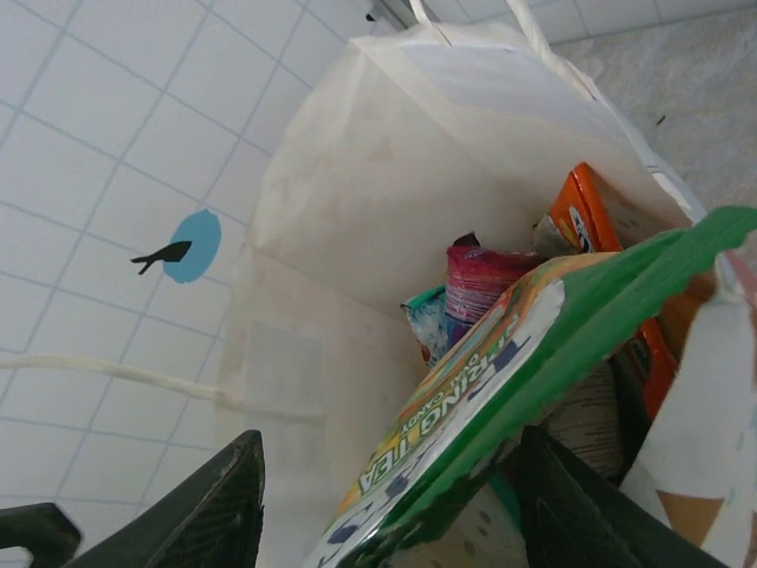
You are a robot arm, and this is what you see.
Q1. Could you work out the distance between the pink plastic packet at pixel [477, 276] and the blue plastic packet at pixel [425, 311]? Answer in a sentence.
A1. As the crow flies, the pink plastic packet at pixel [477, 276] to the blue plastic packet at pixel [425, 311] is 1.7 inches.

